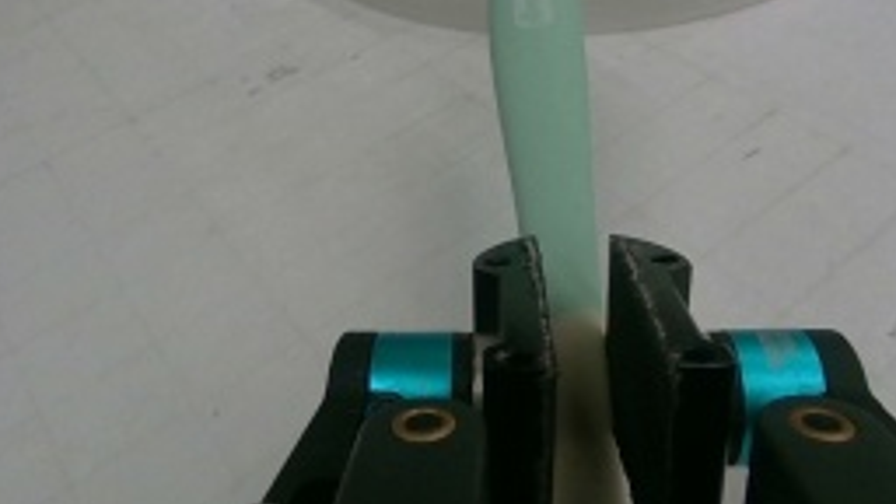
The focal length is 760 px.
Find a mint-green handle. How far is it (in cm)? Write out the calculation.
Position in the image: (537, 22)
Opposite edges: (499, 110), (586, 103)
Apparent size = √((586 - 499)² + (110 - 103)²) = 87 px
True size ≈ 1.7 cm
Depth = focal length × true size / apparent size = 760 × 1.7 / 87 = 14.9 cm
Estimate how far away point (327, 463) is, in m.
0.072
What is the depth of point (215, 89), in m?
0.212
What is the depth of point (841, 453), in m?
0.064
